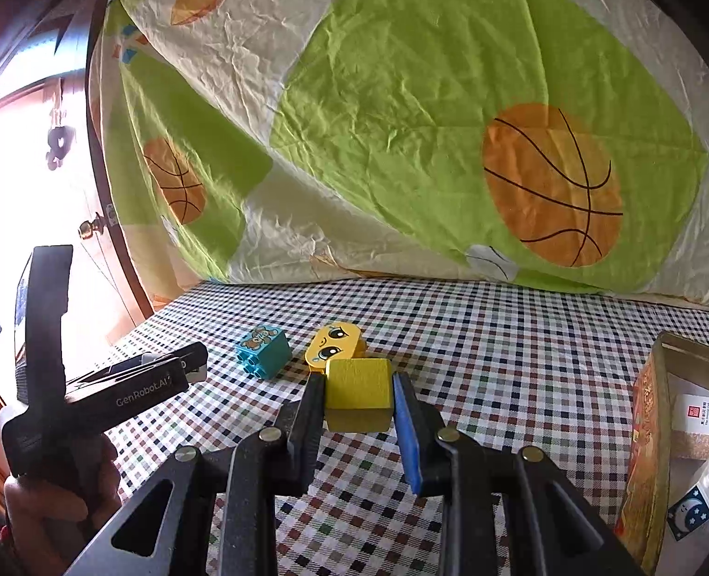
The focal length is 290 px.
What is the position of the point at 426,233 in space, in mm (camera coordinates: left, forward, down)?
(-79, 301, -60)

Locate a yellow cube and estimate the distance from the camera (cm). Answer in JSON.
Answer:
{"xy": [359, 400], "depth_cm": 10.7}

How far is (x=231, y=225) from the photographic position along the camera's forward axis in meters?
0.39

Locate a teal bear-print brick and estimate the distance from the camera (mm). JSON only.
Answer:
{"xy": [263, 351], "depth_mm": 235}

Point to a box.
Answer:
(649, 432)

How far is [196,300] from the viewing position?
443mm

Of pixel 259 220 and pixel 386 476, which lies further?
pixel 259 220

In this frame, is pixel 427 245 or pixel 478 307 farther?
pixel 427 245

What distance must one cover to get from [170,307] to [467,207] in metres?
0.49

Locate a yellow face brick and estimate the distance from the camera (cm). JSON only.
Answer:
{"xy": [335, 342], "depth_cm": 22.4}

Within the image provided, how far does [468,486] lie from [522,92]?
285mm

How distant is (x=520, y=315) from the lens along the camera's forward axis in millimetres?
256

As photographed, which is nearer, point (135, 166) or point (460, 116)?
point (460, 116)

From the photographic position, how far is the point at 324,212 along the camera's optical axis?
0.34 meters

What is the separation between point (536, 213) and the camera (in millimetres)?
225

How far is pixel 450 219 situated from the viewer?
272 millimetres

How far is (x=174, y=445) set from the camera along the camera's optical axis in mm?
176

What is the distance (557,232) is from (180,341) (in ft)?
1.51

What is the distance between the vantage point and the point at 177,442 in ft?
0.59

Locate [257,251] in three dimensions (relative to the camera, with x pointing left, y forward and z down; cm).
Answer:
(13.9, 39.1, -5.3)

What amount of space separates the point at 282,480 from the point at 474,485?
0.05m
